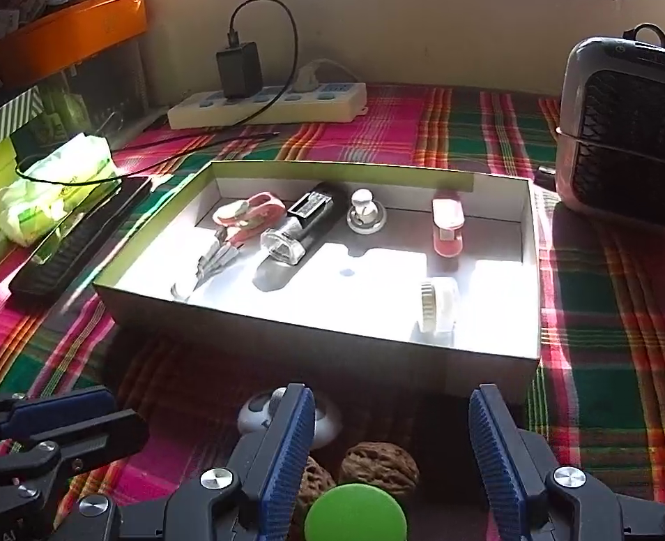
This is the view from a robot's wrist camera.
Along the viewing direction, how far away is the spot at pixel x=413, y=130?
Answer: Roughly 0.421 m.
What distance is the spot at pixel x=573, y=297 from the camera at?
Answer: Roughly 0.220 m.
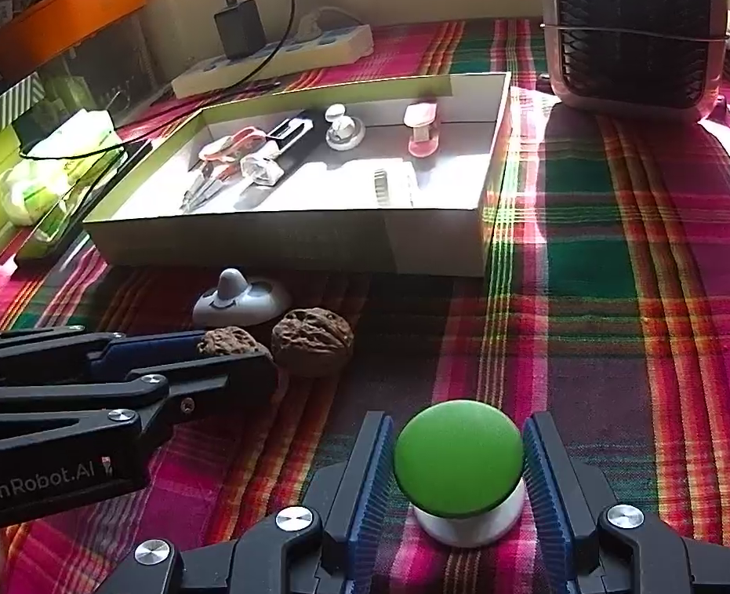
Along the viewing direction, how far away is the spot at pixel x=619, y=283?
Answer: Roughly 0.175 m.
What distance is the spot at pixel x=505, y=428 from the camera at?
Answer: Roughly 0.112 m.
